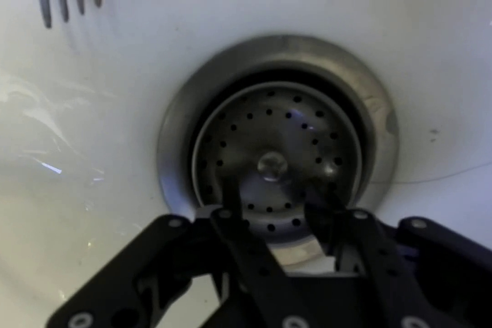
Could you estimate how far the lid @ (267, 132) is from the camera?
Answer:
About 15.2 centimeters.
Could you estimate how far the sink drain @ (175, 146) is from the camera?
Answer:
About 15.4 centimeters.
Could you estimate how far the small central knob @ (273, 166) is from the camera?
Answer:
About 15.7 centimeters.
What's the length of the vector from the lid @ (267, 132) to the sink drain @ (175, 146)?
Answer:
About 4.2 centimeters.
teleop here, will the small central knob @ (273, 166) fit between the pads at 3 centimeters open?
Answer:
Yes
